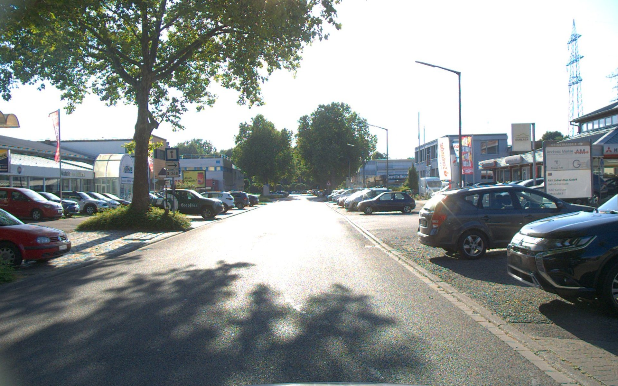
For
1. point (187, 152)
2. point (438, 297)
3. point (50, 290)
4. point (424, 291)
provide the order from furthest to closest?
point (187, 152) > point (50, 290) > point (424, 291) > point (438, 297)

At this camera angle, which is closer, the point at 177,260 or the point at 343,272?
the point at 343,272

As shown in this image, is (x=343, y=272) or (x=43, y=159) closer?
(x=343, y=272)

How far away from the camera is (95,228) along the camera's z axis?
2268 cm

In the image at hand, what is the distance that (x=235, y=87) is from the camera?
26589 millimetres

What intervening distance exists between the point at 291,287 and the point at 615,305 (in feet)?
15.5

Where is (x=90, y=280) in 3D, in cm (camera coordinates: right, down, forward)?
(-435, 169, 1014)

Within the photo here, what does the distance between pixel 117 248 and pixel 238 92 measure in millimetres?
11505

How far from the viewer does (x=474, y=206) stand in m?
11.5

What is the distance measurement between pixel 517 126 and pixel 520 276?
2900 cm

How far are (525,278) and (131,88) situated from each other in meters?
23.0

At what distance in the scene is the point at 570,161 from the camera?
2946cm

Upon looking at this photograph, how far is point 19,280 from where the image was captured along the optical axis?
1009cm

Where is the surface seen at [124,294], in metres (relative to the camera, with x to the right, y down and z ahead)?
(-3.07, 1.60, 8.39)

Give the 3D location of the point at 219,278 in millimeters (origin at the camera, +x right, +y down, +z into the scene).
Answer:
(-1726, 1548, 9493)

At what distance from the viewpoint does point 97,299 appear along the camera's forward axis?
26.2 ft

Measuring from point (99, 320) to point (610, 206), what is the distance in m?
7.07

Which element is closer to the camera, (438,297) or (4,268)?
(438,297)

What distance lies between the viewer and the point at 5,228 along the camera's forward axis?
11665 millimetres

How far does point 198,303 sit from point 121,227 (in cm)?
1679

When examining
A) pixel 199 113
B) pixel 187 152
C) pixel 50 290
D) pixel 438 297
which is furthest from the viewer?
pixel 199 113

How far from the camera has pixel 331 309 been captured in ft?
22.9

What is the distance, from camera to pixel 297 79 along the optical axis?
91.0 feet
